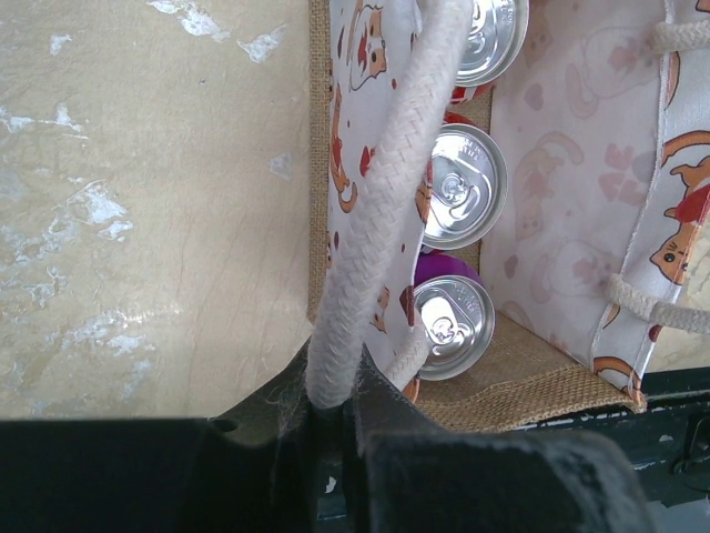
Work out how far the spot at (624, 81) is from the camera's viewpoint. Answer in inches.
About 7.9 inches
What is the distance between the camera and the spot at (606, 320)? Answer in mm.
About 212 millimeters
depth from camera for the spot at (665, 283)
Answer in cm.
About 19.2 centimeters
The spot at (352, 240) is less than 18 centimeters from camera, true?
Yes
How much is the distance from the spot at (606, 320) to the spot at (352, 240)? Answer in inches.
About 7.3 inches
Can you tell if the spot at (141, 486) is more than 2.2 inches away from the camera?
No
